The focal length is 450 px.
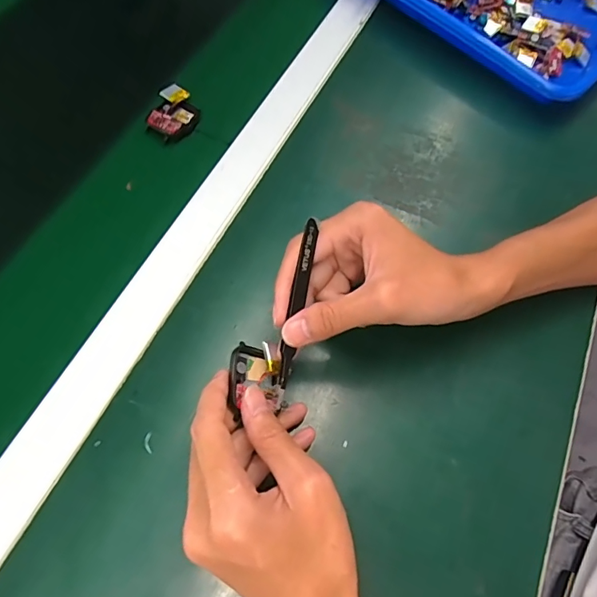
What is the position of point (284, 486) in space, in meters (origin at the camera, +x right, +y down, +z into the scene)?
(-0.007, 0.098, 0.235)

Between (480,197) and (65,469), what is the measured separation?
1.283 feet

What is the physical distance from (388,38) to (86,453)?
49.5 centimetres

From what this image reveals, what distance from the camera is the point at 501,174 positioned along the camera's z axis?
0.42m

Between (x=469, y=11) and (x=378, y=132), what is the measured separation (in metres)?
0.20

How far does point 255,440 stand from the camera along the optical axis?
25.2 centimetres

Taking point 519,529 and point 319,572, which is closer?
point 319,572

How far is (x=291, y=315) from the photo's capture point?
27.5 cm

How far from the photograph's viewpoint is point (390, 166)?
0.41 meters

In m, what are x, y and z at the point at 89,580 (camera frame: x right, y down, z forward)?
(-0.124, 0.167, 0.267)

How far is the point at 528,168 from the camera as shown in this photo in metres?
0.43

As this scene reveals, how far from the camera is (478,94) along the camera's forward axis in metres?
0.48

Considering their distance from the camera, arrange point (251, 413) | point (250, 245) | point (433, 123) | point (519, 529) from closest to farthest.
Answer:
point (251, 413)
point (519, 529)
point (250, 245)
point (433, 123)

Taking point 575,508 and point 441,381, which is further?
point 575,508

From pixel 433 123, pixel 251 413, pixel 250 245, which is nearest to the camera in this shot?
pixel 251 413

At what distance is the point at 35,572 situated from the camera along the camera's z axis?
0.27 m

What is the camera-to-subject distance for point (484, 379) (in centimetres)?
33.4

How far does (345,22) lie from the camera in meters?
0.51

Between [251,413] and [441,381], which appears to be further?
[441,381]

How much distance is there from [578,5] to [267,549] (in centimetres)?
64.0

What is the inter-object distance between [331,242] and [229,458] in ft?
0.45

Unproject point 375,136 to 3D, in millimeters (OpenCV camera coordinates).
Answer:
(73, -154, 429)
